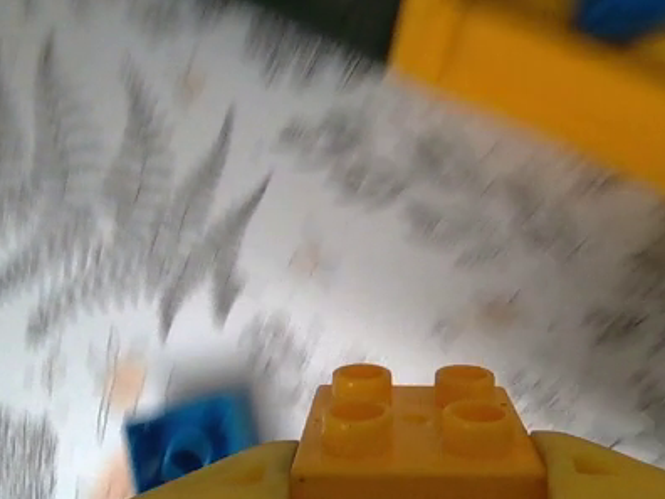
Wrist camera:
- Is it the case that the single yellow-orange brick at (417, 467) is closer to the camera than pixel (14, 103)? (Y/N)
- Y
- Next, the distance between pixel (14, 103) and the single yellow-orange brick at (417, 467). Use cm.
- About 21.7 cm
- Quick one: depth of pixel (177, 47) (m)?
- About 0.232 m
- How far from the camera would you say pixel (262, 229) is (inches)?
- About 8.6 in
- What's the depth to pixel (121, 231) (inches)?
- About 9.0 in
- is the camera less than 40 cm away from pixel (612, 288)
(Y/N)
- Y
